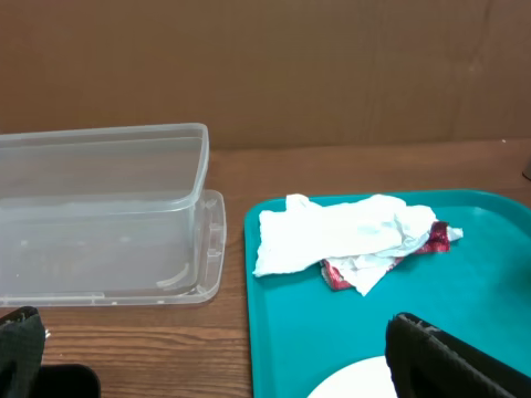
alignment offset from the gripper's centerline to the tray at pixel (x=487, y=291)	9.1 inches right and 5.2 inches down
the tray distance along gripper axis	6.6 inches
